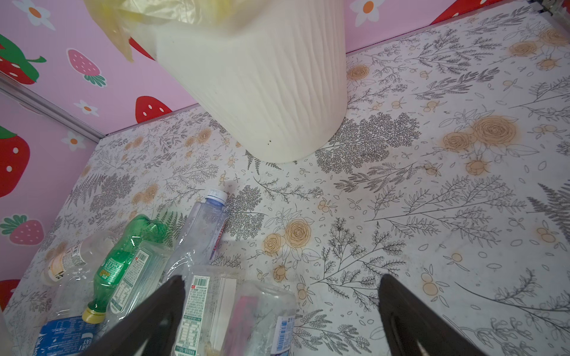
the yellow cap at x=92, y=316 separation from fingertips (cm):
39.7
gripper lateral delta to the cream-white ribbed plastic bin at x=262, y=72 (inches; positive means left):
0.7
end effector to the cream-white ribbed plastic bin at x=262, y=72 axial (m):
0.160
